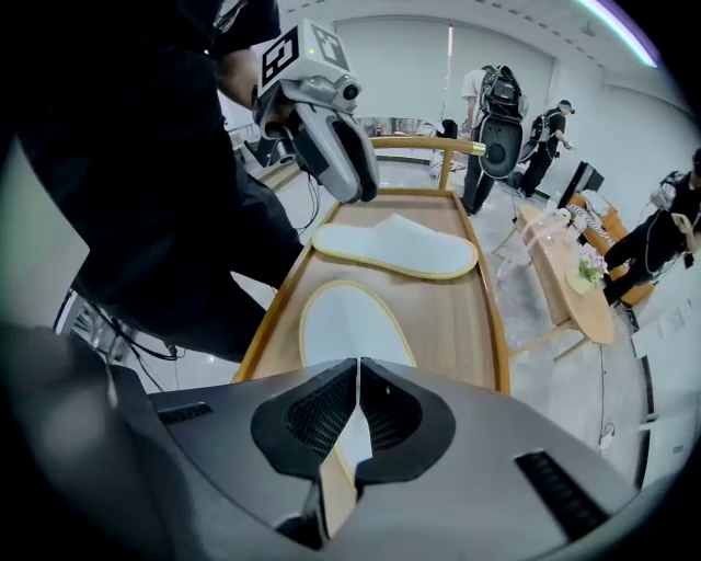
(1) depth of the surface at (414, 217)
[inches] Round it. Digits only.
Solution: 13
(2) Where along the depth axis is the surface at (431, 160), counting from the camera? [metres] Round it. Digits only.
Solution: 2.16
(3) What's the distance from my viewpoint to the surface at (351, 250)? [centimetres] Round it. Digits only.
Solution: 26
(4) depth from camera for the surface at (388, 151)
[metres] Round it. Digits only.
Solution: 2.46
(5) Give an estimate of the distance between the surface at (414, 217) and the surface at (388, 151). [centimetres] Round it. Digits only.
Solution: 302
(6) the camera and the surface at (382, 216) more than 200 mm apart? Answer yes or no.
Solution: Yes
